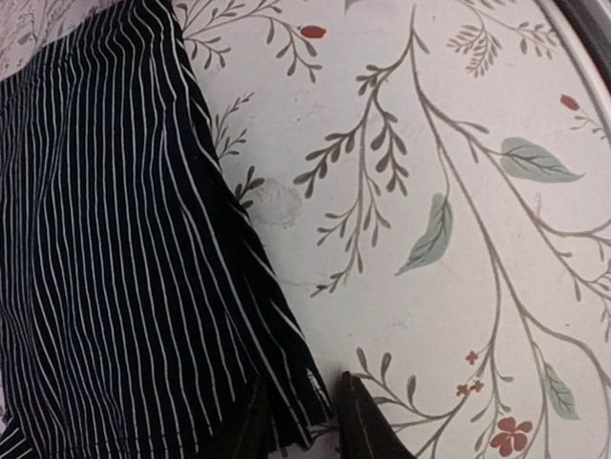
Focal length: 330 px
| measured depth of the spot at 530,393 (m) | 0.080 |
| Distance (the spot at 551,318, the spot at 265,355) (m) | 0.095 |
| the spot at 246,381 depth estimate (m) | 0.099 |
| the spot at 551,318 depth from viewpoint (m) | 0.082 |
